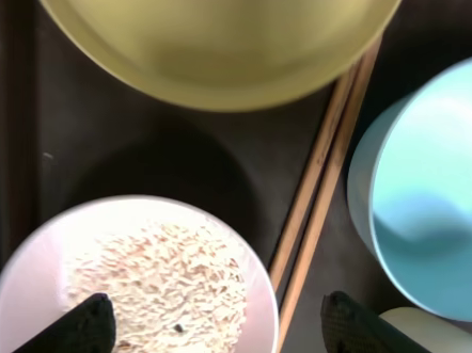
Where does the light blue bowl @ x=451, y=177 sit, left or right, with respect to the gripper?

right

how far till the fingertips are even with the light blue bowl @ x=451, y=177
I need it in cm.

approximately 11.0 cm

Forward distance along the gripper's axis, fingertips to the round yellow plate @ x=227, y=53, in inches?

approximately 4.6 in

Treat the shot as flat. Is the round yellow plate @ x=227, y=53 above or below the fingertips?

above

